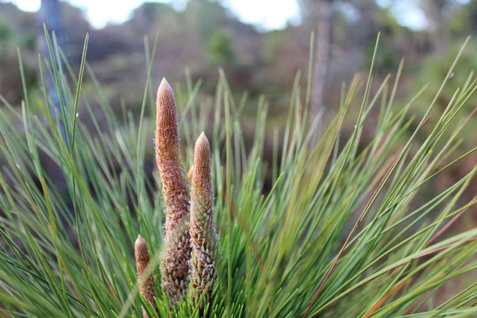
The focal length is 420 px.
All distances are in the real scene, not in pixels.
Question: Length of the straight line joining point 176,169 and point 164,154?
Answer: 1.0 cm

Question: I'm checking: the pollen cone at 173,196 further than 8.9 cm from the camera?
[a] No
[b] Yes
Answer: [b]

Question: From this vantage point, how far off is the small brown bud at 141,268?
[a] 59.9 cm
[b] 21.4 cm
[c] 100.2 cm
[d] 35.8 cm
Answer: [b]

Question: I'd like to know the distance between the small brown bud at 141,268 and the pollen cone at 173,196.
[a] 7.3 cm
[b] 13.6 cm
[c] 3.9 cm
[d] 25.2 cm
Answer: [c]

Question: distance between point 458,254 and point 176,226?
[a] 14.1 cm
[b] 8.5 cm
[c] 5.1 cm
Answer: [a]

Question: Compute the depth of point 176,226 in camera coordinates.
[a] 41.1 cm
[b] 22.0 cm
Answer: [b]

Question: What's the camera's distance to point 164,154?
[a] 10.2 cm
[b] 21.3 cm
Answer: [b]

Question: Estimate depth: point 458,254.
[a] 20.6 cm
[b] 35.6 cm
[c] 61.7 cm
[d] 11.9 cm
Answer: [a]

